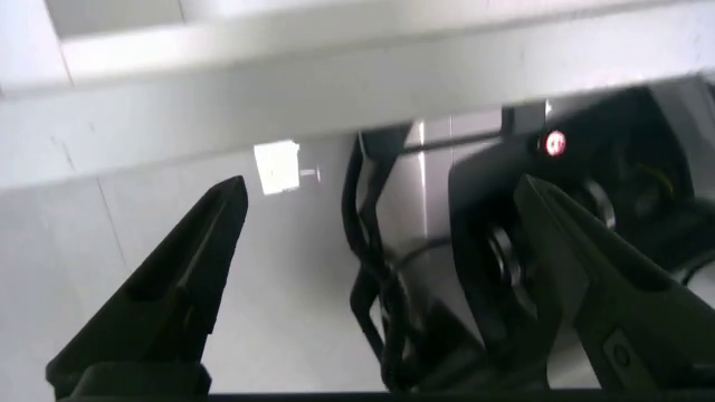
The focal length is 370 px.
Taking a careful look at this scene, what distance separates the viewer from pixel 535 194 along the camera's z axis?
0.372 feet

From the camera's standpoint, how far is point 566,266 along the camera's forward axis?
0.097 metres

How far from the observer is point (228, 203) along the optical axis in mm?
111

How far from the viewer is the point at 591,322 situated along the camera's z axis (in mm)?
88
